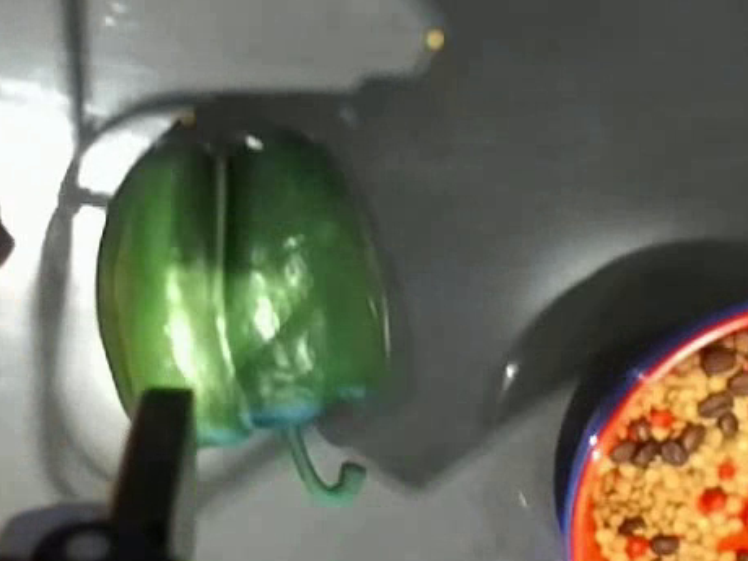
What's the green pepper's width? Report lengths in cm. No need to be exact. Digits only.
=> 7
